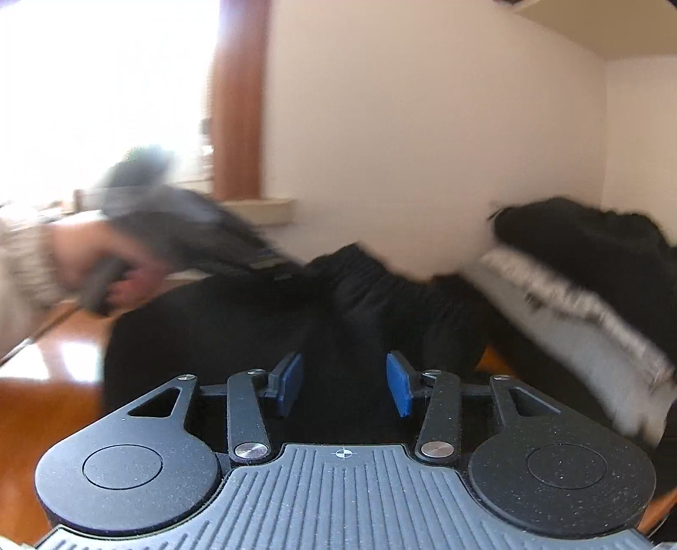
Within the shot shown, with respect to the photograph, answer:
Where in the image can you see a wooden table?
(46, 406)

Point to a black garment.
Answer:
(338, 321)

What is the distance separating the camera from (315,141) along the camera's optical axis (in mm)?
389

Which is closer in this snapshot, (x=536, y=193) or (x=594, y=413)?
(x=594, y=413)

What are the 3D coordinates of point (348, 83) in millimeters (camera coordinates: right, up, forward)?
(6, 262, 358)

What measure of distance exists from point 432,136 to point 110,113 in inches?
24.61

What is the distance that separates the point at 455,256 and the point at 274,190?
27.1 cm

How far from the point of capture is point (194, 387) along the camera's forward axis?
8.0 centimetres

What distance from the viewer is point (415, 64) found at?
13.46 inches

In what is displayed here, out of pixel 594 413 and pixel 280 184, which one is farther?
pixel 280 184

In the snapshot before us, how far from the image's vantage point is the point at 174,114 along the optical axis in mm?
470

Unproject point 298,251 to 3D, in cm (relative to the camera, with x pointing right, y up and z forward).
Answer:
(-6.4, 4.5, 44.3)

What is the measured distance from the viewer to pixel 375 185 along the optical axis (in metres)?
0.409

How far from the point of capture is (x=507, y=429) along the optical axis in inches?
2.33

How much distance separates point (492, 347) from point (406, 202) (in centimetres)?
21.8

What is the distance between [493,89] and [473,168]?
123 millimetres

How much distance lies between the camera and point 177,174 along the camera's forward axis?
50.8 cm

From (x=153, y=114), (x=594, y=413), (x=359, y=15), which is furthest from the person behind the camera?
(x=153, y=114)

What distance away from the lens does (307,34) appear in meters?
0.331
